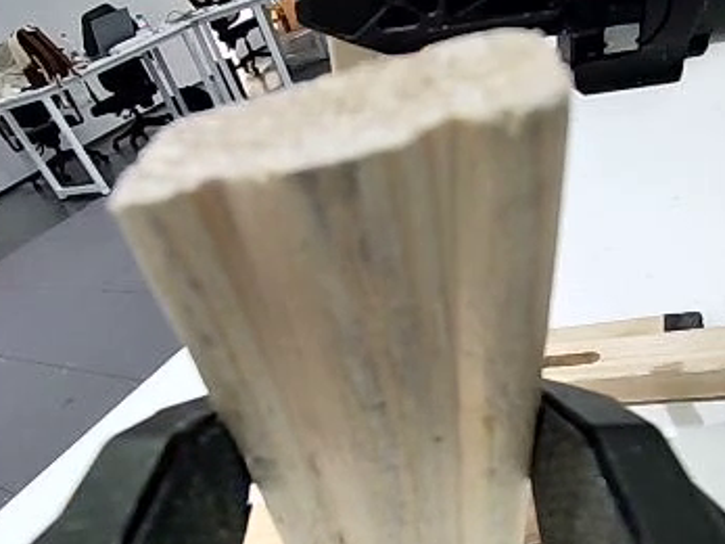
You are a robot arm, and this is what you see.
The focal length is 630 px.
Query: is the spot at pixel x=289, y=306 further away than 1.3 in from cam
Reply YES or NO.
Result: YES.
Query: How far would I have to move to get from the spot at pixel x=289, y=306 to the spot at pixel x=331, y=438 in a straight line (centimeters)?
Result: The straight-line distance between the spot at pixel x=289, y=306 and the spot at pixel x=331, y=438 is 2.1 cm.
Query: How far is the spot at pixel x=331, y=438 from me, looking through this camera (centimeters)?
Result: Measured from the camera, the spot at pixel x=331, y=438 is 8.3 cm away.
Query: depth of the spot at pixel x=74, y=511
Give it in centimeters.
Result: Seen from the camera, the spot at pixel x=74, y=511 lies at a depth of 6.5 cm.
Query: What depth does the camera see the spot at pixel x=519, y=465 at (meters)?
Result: The distance from the camera to the spot at pixel x=519, y=465 is 0.086 m.
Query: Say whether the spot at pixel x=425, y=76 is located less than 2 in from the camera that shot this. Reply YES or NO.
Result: NO.
